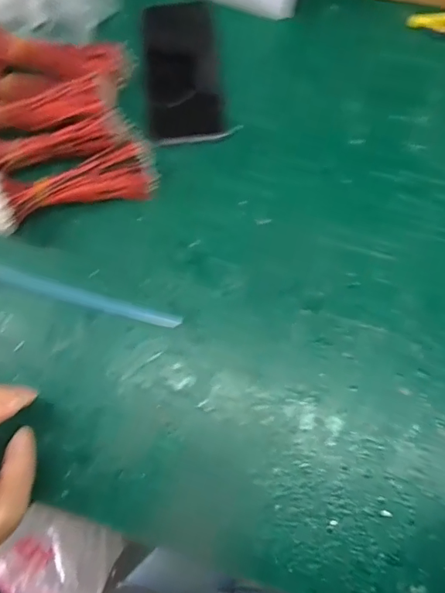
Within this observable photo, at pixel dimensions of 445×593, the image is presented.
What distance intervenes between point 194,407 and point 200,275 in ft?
0.36

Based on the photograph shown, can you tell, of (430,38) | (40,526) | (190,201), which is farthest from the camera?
(40,526)

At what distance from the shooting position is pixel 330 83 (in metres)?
0.44

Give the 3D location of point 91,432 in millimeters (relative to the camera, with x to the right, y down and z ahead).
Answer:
(-101, 105, 346)

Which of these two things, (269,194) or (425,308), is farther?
(269,194)

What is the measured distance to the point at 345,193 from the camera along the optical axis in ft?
1.31

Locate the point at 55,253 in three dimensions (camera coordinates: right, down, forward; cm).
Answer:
(-14.8, -3.8, 40.0)

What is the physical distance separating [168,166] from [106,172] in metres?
0.06

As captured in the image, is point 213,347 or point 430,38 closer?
point 213,347

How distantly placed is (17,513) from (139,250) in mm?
219

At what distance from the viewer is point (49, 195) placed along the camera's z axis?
1.249 ft

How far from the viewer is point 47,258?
1.309 feet

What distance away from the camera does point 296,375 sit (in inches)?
13.88

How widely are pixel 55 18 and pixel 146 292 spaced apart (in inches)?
10.79

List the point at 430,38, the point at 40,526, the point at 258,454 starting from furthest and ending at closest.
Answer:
the point at 40,526 > the point at 430,38 > the point at 258,454

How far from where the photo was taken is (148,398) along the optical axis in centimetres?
35.4

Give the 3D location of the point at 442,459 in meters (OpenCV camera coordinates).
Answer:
(0.163, 0.121, 0.333)

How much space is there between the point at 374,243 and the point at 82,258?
25.2 cm

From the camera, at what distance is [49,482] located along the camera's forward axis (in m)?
0.33

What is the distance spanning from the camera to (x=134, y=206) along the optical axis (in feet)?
1.33

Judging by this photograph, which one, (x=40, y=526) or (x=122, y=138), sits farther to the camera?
(x=40, y=526)

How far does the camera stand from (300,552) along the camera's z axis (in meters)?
0.32

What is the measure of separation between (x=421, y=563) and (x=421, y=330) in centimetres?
16.9
